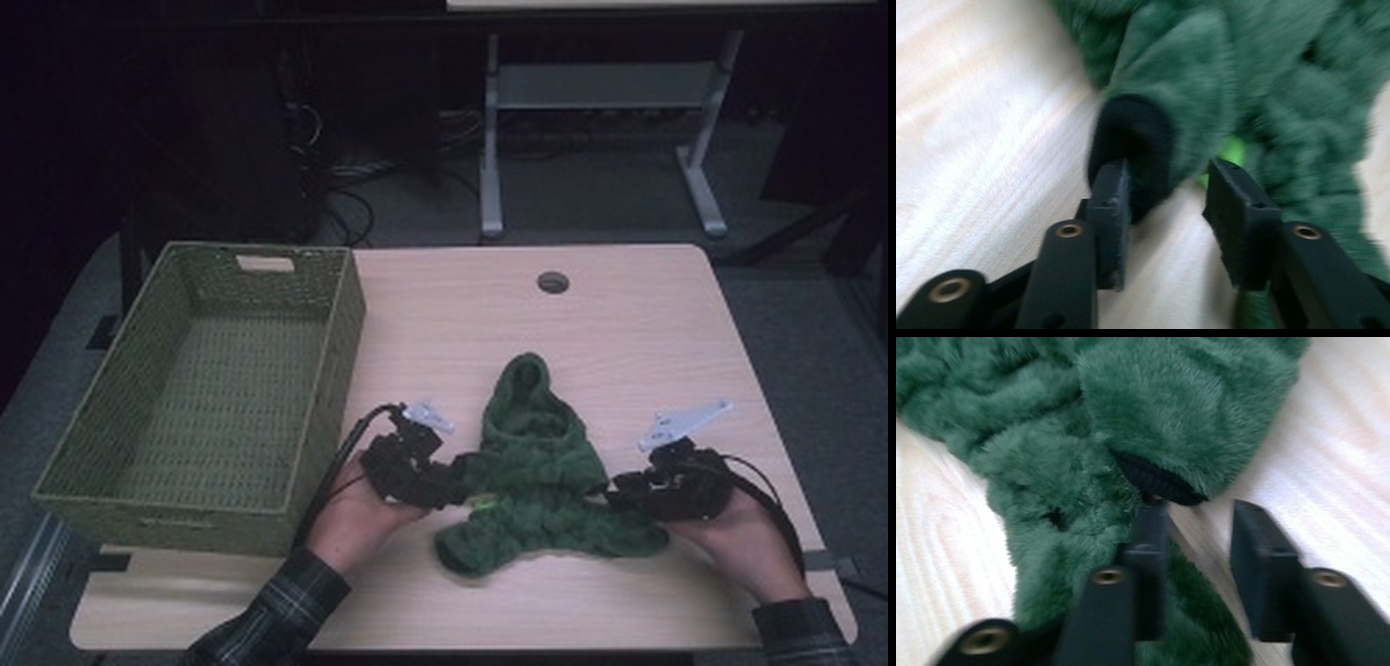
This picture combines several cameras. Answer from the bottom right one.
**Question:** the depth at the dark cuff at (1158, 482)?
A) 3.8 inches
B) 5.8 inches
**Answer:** A)

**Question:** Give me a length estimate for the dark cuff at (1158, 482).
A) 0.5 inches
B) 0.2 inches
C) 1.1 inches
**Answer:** C)

